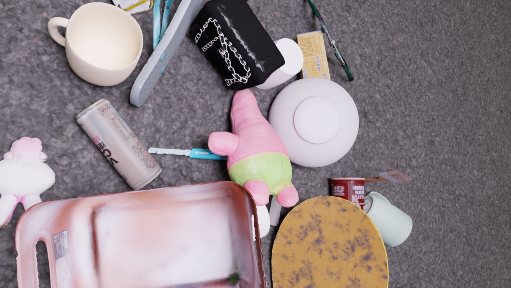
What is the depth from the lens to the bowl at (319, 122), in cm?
69.4
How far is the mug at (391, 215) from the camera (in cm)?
82.4
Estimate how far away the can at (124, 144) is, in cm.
54.4
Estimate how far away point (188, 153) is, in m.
0.623
